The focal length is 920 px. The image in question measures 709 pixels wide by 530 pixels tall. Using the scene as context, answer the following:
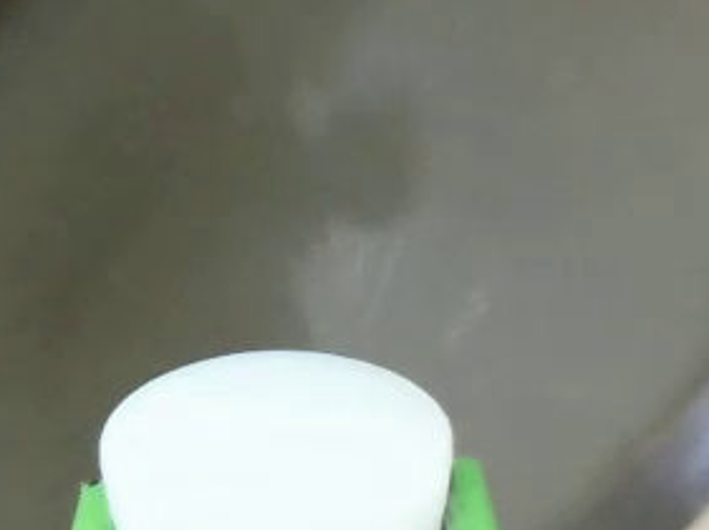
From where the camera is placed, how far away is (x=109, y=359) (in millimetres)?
260

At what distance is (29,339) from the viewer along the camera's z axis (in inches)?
10.08

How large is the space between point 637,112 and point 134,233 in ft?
0.480

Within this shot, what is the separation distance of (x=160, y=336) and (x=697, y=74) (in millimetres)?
173

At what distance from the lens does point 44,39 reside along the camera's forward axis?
23.4 centimetres

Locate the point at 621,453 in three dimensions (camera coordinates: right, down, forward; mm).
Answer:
(87, 59, 285)

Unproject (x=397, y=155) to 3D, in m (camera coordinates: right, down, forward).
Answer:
(0.012, -0.030, 0.252)

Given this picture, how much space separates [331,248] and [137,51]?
0.250ft

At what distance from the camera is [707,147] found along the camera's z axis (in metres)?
0.259

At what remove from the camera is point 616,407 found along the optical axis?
0.919 ft

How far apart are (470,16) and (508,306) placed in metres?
0.084

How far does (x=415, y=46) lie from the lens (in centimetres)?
24.5

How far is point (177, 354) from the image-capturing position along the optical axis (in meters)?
0.261

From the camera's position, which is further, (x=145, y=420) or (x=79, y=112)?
(x=79, y=112)

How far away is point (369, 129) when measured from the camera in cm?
25.0

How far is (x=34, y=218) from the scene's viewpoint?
246 mm

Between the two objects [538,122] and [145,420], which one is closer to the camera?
[145,420]

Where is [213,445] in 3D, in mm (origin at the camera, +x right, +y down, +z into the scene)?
(-20, 25, 126)

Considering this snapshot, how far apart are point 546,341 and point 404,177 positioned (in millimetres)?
66

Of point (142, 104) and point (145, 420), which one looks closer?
point (145, 420)

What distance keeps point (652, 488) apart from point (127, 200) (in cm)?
19.0
